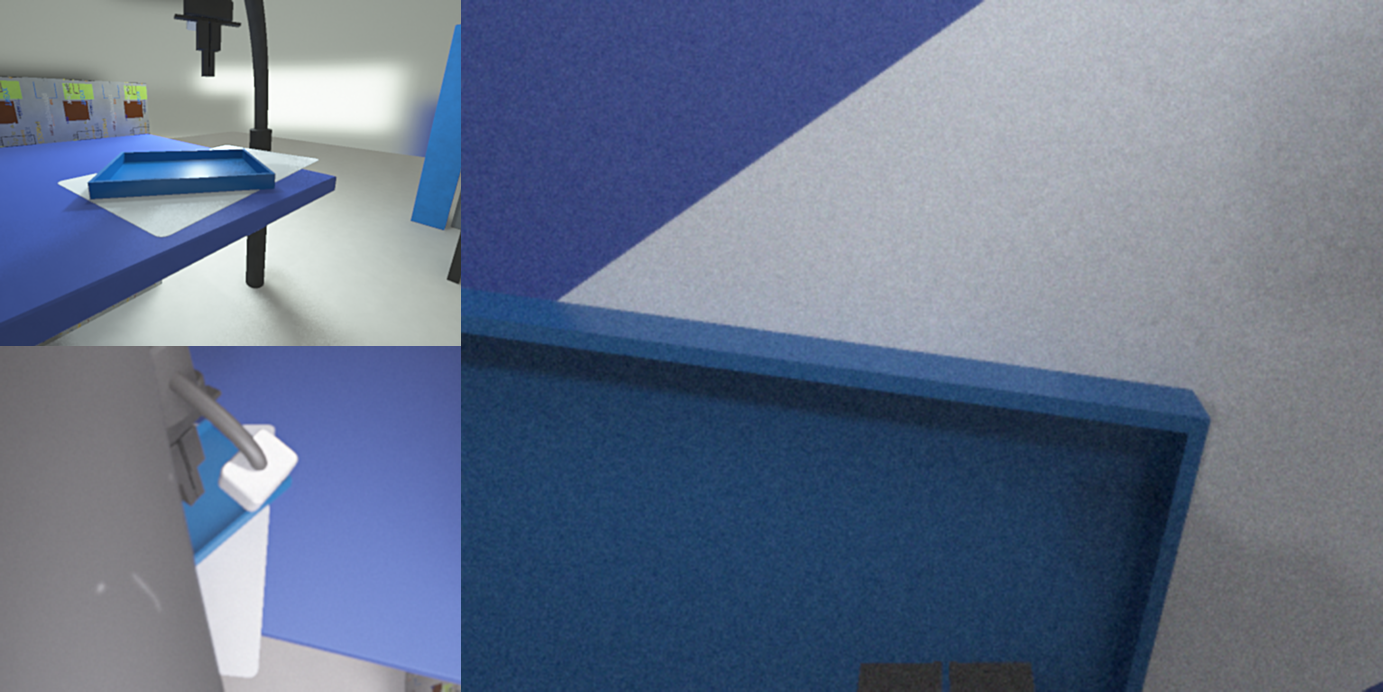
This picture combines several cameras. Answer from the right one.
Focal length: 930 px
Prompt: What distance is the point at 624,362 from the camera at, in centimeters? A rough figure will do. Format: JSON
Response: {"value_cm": 31}

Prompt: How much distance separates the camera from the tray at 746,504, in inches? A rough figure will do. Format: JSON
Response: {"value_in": 13}

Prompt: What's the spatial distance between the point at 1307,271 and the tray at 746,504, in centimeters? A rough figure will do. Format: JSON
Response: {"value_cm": 20}

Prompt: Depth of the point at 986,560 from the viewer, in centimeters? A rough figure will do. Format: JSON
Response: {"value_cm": 33}

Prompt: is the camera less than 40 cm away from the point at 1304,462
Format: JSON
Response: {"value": true}

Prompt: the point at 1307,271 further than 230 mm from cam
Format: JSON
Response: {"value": true}

